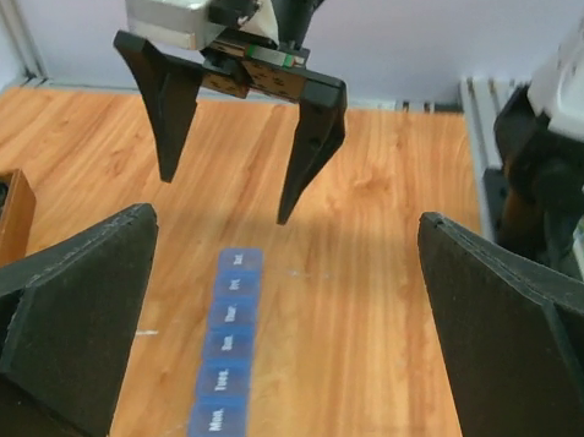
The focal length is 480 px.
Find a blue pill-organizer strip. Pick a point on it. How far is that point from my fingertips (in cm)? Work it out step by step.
Where the fingertips would meet: pixel (279, 217), depth ≈ 14.9 cm
Blue pill-organizer strip: pixel (218, 419), depth ≈ 32.9 cm
Forward = object depth - fingertip depth = 32.9 - 14.9 = 18.0 cm
Right of the fingertips ≈ -4.3 cm
Down from the fingertips ≈ 16.3 cm
Straight-line distance = √(forward² + right² + down²) = √(18.0² + (-4.3)² + 16.3²) = 24.7 cm
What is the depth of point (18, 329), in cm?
7.6
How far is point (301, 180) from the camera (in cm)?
31.5
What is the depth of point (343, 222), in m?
0.501
